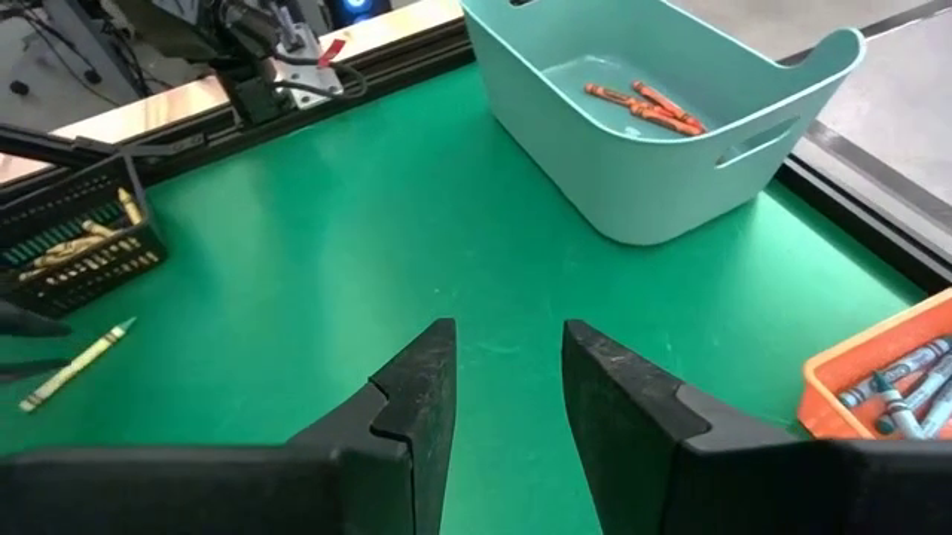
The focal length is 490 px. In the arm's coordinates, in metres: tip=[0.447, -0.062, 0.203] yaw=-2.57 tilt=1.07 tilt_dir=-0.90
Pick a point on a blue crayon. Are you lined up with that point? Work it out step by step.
Blue crayon: at (920, 357)
Spot straight below the gripper: below the image
Offset right in the image ≈ 0.222 m
Offset up in the image ≈ 0.084 m
Image right, in the arm's axes = (cos(yaw), sin(yaw)) = (cos(-2.57), sin(-2.57)) = (-0.841, -0.541)
Image up, in the arm's axes = (-sin(yaw), cos(yaw)) = (0.541, -0.841)
Move = offset right * image right + offset up * image up = 0.222 * (-0.841, -0.541) + 0.084 * (0.541, -0.841) = (-0.141, -0.191) m
Target = tip + move = (0.447, -0.062) + (-0.141, -0.191) = (0.306, -0.253) m
Distance to move = sqrt((-0.141)^2 + (-0.191)^2) = 0.237 m
Lined up (within 0.02 m)? 0.237 >= 0.02, so no
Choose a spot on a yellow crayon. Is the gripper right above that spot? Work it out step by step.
Yellow crayon: at (40, 394)
Spot straight below the gripper: below the image
Offset right in the image ≈ -0.363 m
Offset up in the image ≈ 0.097 m
Image right, in the arm's axes = (cos(yaw), sin(yaw)) = (cos(-2.57), sin(-2.57)) = (-0.841, -0.541)
Image up, in the arm's axes = (-sin(yaw), cos(yaw)) = (0.541, -0.841)
Move = offset right * image right + offset up * image up = -0.363 * (-0.841, -0.541) + 0.097 * (0.541, -0.841) = (0.358, 0.115) m
Target = tip + move = (0.447, -0.062) + (0.358, 0.115) = (0.805, 0.053) m
Distance to move = sqrt(0.358^2 + 0.115^2) = 0.376 m
Lined up (within 0.02 m)? 0.376 >= 0.02, so no
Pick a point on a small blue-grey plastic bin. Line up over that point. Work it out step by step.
Small blue-grey plastic bin: at (652, 180)
Spot straight below the gripper: below the image
Offset right in the image ≈ 0.081 m
Offset up in the image ≈ 0.170 m
Image right, in the arm's axes = (cos(yaw), sin(yaw)) = (cos(-2.57), sin(-2.57)) = (-0.841, -0.541)
Image up, in the arm's axes = (-sin(yaw), cos(yaw)) = (0.541, -0.841)
Move = offset right * image right + offset up * image up = 0.081 * (-0.841, -0.541) + 0.170 * (0.541, -0.841) = (0.024, -0.187) m
Target = tip + move = (0.447, -0.062) + (0.024, -0.187) = (0.471, -0.249) m
Distance to move = sqrt(0.024^2 + (-0.187)^2) = 0.189 m
Lined up already (within 0.02 m)? 0.189 >= 0.02, so no
